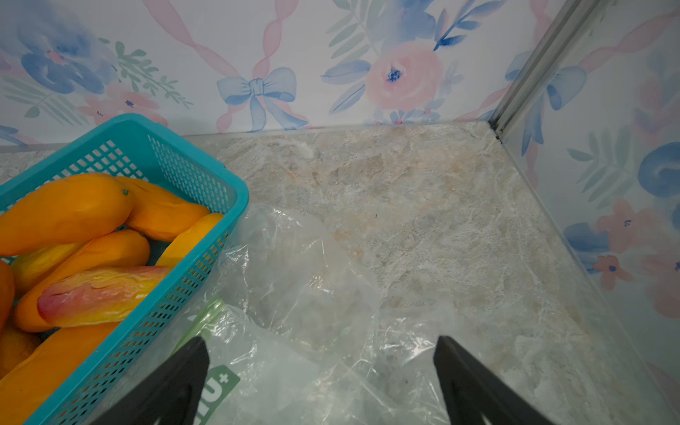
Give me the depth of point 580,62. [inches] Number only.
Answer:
15
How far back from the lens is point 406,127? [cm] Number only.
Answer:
53
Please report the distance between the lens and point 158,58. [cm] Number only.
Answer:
39
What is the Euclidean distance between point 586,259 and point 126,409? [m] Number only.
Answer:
0.56
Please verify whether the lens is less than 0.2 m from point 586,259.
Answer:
no
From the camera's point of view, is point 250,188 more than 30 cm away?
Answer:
yes
